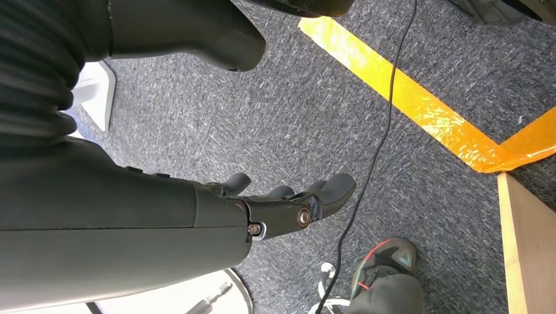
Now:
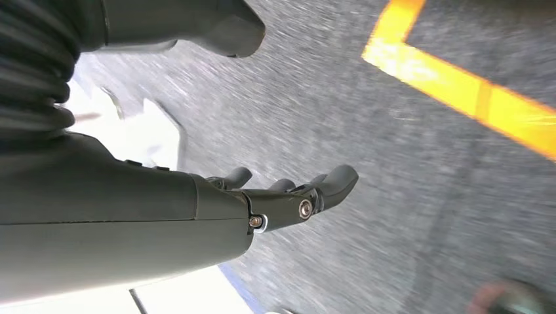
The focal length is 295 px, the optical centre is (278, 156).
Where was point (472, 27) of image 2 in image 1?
[384, 14]
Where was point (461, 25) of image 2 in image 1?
[376, 11]
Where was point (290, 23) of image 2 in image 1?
out of view
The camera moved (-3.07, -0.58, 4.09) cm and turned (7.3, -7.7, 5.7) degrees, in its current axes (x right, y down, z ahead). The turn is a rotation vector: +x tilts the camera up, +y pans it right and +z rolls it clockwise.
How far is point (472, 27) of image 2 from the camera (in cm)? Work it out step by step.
Match in image 1: (384, 14)
Lens distortion: small
Corrected for the turn = (384, 14) rotated by (-7.3, 7.7, -5.7) degrees = (411, 40)
Disparity in x = 411 − 472 = -61 px
Pixels from centre = 411 − 278 = 133 px
Depth = (focal length × move right − pixels from centre × move ahead) / disparity = (295 × (-3.07) − 133 × 4.09) / (-61) = (-905.65 − 543.97) / (-61) = -1449.62 / (-61) = 23.8 cm
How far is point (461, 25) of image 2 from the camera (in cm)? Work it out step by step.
Match in image 1: (376, 11)
Lens distortion: small
Corrected for the turn = (376, 11) rotated by (-7.3, 7.7, -5.7) degrees = (402, 38)
Disparity in x = 402 − 461 = -59 px
Pixels from centre = 402 − 278 = 124 px
Depth = (focal length × move right − pixels from centre × move ahead) / disparity = (295 × (-3.07) − 124 × 4.09) / (-59) = (-905.65 − 507.16) / (-59) = -1412.81 / (-59) = 23.9 cm
